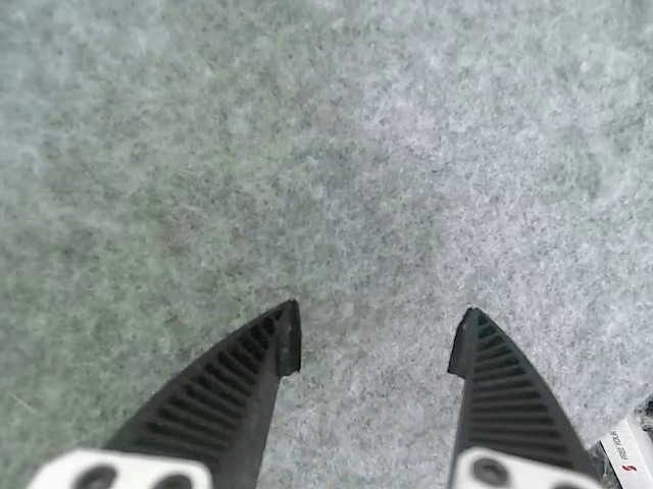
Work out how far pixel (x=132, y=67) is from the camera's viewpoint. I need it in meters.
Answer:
0.118 meters
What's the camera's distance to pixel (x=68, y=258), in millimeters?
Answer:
115 millimeters
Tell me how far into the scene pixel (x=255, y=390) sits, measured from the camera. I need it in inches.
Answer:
3.8 inches
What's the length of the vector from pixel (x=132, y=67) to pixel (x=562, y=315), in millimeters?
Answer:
158 millimeters
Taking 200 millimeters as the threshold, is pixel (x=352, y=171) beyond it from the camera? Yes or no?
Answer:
No
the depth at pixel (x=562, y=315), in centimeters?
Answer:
16.5 centimeters
